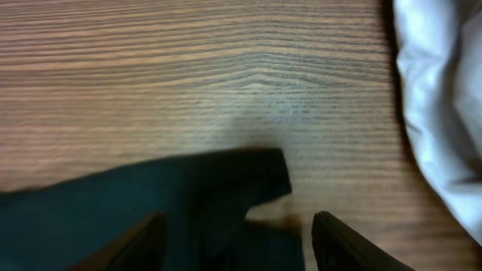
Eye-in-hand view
Prompt: Tell me the horizontal and vertical moves to align the end effector with the garment at (437, 23).
A) right: 0.097 m, down: 0.071 m
B) left: 0.097 m, down: 0.071 m
C) right: 0.097 m, up: 0.071 m
D) left: 0.097 m, up: 0.071 m
Response: C

Prompt: How far in front of the tool tip does the garment at (437, 23) sit along the approach axis, ignoring sideways offset?
A) 0.028 m
B) 0.059 m
Response: B

